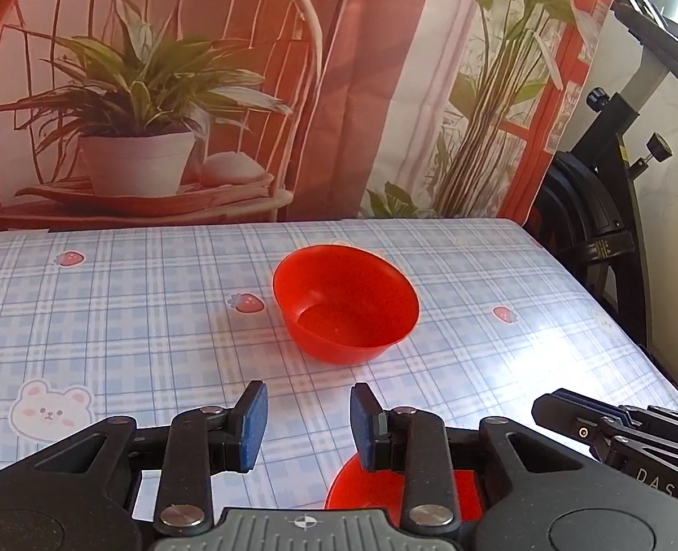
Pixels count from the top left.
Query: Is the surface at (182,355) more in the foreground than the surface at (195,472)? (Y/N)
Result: N
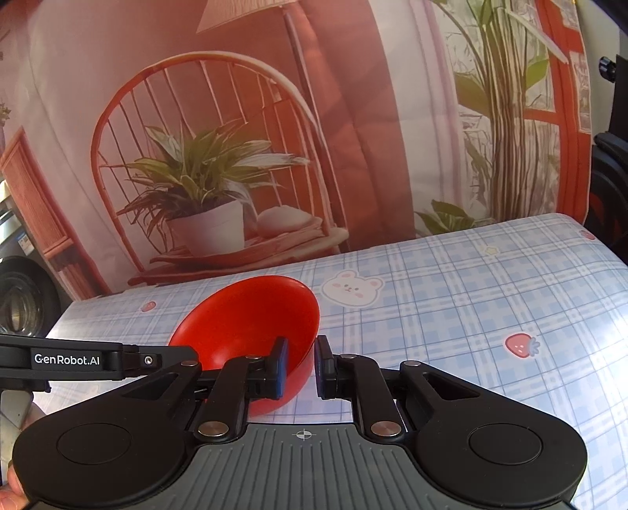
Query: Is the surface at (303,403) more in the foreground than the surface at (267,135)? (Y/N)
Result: Y
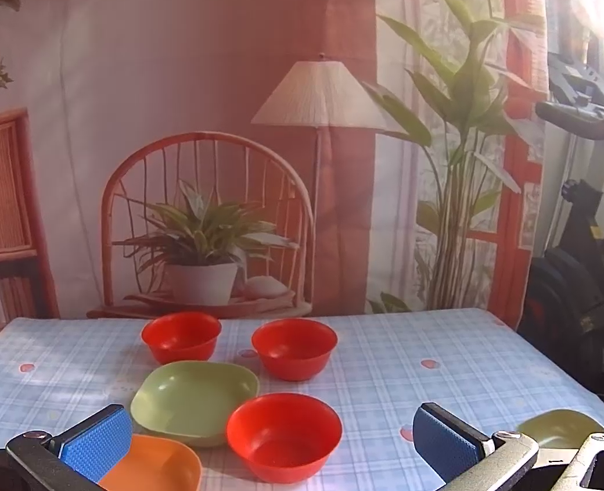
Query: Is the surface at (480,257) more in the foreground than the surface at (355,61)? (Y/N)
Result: N
